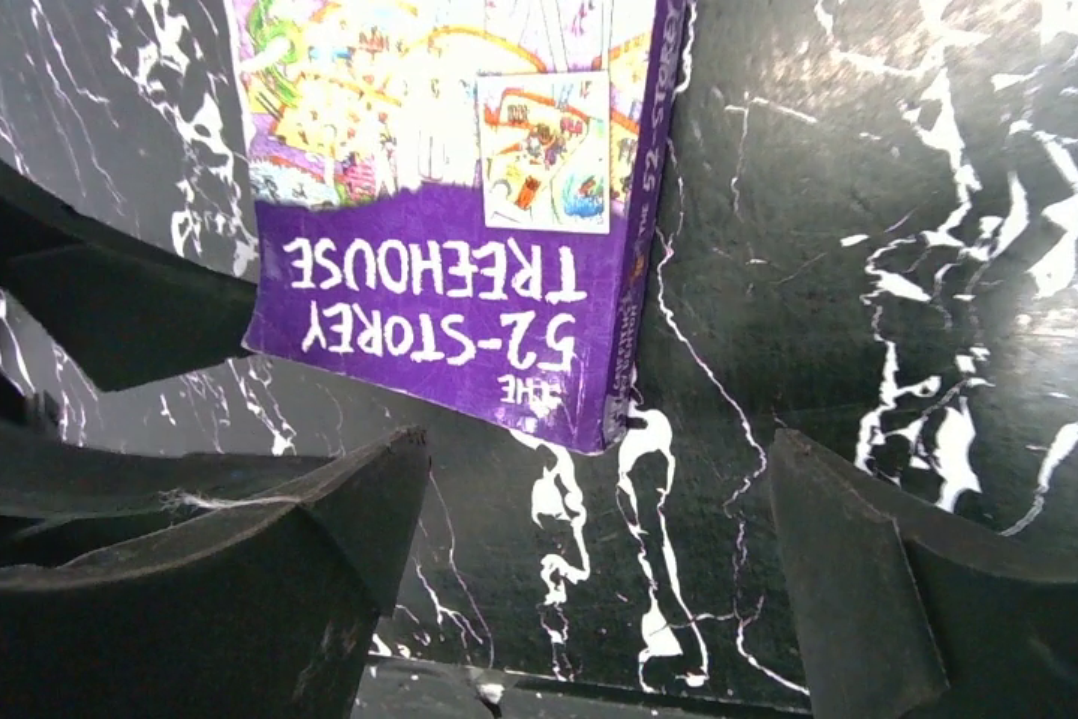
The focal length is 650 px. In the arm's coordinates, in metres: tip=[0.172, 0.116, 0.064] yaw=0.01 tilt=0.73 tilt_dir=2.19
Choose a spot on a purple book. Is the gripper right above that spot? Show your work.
Purple book: at (460, 119)
Spot straight below the gripper: (681, 377)
Offset right in the image ≈ -0.056 m
Offset up in the image ≈ 0.074 m
Image right, in the arm's axes = (cos(yaw), sin(yaw)) = (cos(0.01), sin(0.01)) = (1.000, 0.010)
Image up, in the arm's axes = (-sin(yaw), cos(yaw)) = (-0.010, 1.000)
Move = offset right × image right + offset up × image up = -0.056 × (1.000, 0.010) + 0.074 × (-0.010, 1.000) = (-0.057, 0.073) m
New position = tip + move = (0.172, 0.116) + (-0.057, 0.073) = (0.115, 0.189) m
Distance to move = √((-0.057)² + 0.073²) = 0.093 m
Lined up (within 0.02 m)? 0.093 ≥ 0.02, so no
